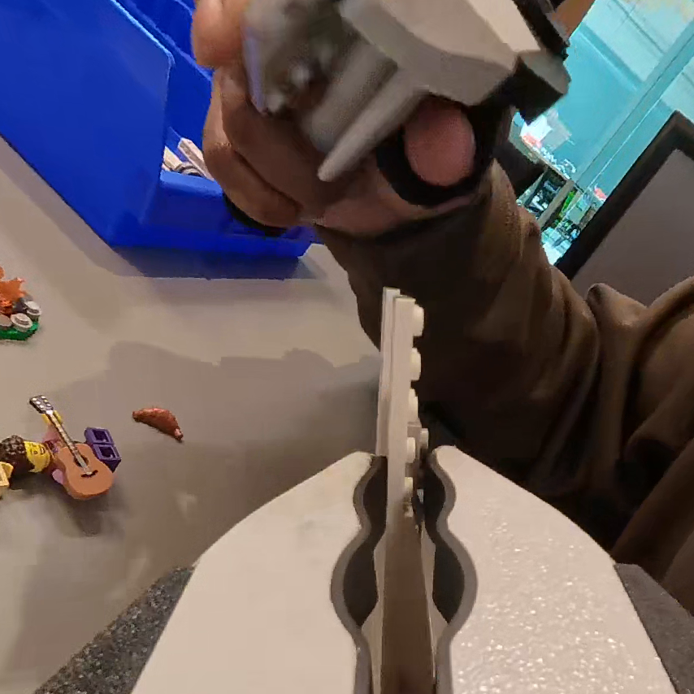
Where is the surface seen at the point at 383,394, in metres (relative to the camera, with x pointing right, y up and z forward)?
(0.008, -0.011, 0.134)

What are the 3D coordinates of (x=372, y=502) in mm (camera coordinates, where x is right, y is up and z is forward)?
(5, -29, 117)

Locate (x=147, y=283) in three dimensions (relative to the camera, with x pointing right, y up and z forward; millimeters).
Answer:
(-105, 27, 380)

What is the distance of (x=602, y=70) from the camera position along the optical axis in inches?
192.20

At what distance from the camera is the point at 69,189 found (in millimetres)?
395

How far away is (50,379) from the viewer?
0.275m

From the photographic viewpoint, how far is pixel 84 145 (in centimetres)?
38.0

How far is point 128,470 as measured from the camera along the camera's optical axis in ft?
0.840

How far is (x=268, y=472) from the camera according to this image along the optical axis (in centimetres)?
30.3

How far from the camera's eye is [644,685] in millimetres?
66

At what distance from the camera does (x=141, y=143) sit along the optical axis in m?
0.357

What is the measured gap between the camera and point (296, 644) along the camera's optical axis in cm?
7.6
